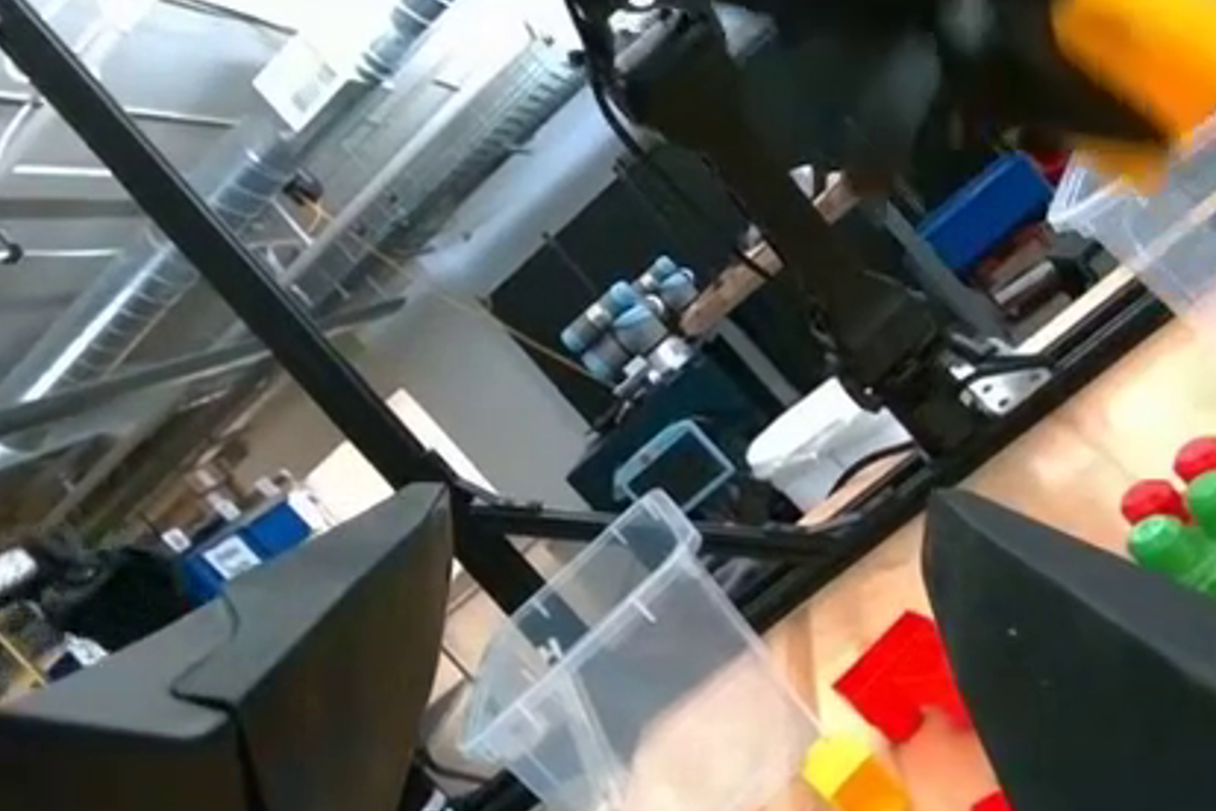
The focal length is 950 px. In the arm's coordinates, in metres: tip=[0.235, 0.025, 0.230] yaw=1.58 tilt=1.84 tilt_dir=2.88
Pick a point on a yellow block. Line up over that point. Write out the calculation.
Yellow block: at (1164, 22)
Spot straight below the gripper: below the image
Gap right in the image ≈ 0.227 m
Gap up in the image ≈ 0.211 m
Image right, in the arm's axes = (cos(yaw), sin(yaw)) = (cos(1.58), sin(1.58)) = (-0.009, 1.000)
Image up, in the arm's axes = (-sin(yaw), cos(yaw)) = (-1.000, -0.009)
Move = gap right × image right + gap up × image up = 0.227 × (-0.009, 1.000) + 0.211 × (-1.000, -0.009) = (-0.213, 0.225) m
New position = tip + move = (0.235, 0.025) + (-0.213, 0.225) = (0.022, 0.250) m
Distance to move = √((-0.213)² + 0.225²) = 0.310 m
Lined up before the move (within 0.02 m)? 0.310 ≥ 0.02, so no
